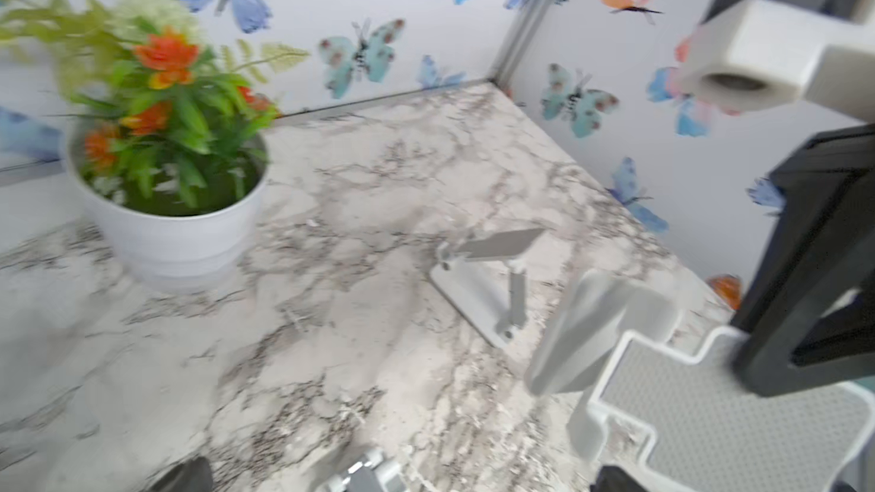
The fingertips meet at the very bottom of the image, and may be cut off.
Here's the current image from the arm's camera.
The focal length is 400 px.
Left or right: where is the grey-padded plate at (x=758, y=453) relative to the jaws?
right
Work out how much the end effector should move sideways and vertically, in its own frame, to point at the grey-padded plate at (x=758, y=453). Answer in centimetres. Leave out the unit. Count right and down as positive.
[13.4, 3.9]
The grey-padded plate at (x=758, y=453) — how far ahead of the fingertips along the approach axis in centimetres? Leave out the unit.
3.8
